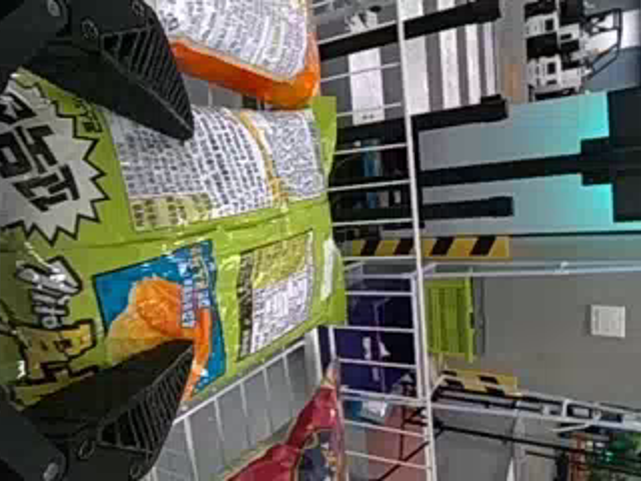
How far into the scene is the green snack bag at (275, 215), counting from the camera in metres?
0.225 meters

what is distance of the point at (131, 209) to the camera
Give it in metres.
0.159 meters

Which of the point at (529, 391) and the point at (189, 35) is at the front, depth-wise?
the point at (189, 35)

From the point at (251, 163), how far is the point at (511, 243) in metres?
1.854 meters

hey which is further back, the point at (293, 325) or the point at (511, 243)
the point at (511, 243)

